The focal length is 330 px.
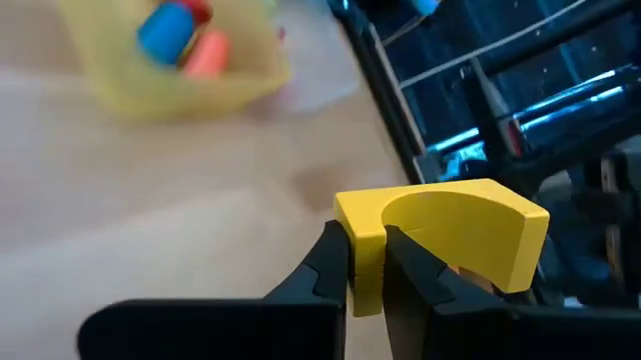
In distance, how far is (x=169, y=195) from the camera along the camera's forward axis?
0.217m

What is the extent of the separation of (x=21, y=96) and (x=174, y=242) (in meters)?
0.113

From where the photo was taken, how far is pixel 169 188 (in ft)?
0.719

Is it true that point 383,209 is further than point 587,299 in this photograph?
No

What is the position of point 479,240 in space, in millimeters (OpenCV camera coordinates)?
(57, 21, 118)

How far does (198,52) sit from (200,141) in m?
0.069

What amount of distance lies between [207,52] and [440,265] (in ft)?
0.813

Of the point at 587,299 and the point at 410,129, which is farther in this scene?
the point at 410,129

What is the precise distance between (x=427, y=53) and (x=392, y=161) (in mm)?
2925

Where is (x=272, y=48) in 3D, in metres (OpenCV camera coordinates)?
(-0.041, -0.111, 0.265)

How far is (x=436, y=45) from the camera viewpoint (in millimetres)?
3022

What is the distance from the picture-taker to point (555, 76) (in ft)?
8.392

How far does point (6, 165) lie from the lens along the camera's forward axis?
0.515 feet

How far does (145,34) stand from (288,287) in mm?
234

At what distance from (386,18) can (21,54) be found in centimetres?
222.6

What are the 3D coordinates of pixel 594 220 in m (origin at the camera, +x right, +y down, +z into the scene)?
(0.247, 0.034, 0.292)

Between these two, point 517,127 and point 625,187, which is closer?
point 625,187

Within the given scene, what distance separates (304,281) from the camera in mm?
66

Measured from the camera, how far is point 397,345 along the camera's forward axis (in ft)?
0.270

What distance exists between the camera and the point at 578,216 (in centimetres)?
29.7

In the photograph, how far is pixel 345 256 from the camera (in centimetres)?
8.0

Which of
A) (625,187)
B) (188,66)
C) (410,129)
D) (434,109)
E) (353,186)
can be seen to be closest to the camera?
(188,66)

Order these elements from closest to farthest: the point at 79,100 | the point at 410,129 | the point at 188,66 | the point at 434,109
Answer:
the point at 79,100, the point at 188,66, the point at 410,129, the point at 434,109
